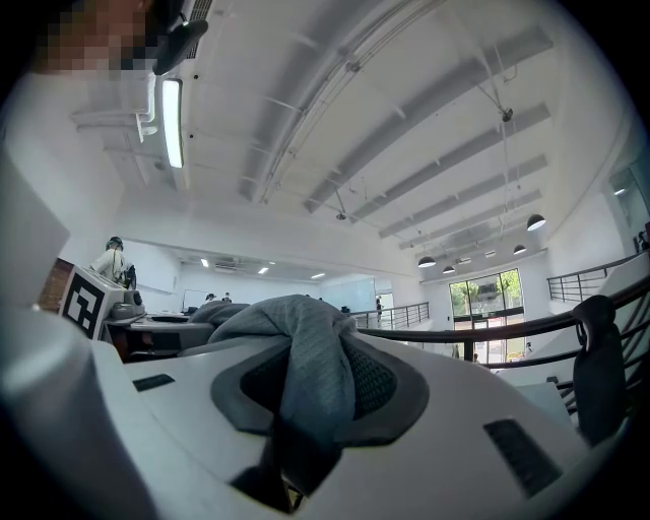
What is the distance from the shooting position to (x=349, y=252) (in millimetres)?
4288

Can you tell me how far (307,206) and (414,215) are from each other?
3261 mm

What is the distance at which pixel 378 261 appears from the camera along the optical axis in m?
4.90

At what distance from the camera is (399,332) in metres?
1.05

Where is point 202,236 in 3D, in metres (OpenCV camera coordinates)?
(-2.202, -0.384, 2.368)

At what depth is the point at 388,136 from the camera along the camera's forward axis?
1894 mm

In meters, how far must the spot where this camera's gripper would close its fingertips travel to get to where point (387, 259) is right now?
5.61

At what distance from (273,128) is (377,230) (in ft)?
14.91

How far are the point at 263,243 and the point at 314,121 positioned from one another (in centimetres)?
231.6

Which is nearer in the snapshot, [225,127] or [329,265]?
[225,127]

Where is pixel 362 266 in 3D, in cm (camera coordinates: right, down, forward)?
(115.1, 28.0, 440.6)

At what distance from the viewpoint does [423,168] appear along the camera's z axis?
257.7 cm

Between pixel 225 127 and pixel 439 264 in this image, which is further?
pixel 439 264

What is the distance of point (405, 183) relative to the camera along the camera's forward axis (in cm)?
304.0

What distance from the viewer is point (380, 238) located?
5352 millimetres

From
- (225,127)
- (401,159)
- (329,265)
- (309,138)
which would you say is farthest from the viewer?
(329,265)

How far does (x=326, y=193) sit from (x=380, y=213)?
1.87 metres

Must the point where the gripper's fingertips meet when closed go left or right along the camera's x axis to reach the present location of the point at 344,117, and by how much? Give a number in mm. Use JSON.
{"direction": "right", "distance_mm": 318}

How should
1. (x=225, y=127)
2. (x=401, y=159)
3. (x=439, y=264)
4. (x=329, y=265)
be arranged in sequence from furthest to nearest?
(x=439, y=264)
(x=329, y=265)
(x=401, y=159)
(x=225, y=127)

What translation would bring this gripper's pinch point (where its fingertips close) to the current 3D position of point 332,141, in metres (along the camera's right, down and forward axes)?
(0.163, -1.906, 2.004)

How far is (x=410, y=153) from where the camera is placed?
228.7 centimetres

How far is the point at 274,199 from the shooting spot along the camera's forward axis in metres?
3.22

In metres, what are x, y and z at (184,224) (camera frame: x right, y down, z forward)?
(-2.551, -0.592, 2.216)

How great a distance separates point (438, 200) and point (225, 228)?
520.7 cm

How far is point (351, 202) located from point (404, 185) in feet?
4.39

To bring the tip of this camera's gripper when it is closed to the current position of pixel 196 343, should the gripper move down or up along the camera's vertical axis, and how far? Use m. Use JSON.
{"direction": "down", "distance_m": 0.036}

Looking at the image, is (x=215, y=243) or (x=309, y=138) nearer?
(x=309, y=138)
